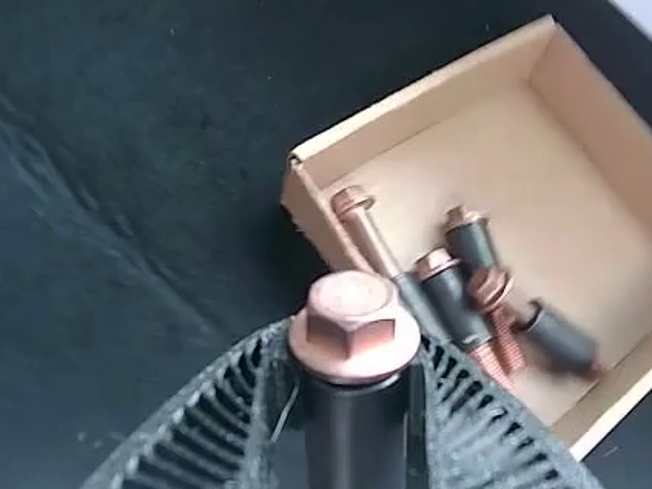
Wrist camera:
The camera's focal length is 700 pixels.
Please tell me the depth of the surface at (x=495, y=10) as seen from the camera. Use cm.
40.8cm
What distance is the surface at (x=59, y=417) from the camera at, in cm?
27.2cm
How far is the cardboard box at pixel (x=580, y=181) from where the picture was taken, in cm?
35.0cm
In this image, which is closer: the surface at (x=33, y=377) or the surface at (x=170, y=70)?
the surface at (x=33, y=377)
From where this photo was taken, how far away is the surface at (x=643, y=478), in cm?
30.8cm
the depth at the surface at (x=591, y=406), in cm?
28.7cm
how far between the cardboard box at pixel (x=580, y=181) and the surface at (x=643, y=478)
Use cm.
14.3cm
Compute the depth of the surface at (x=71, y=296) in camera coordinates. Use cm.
29.1cm
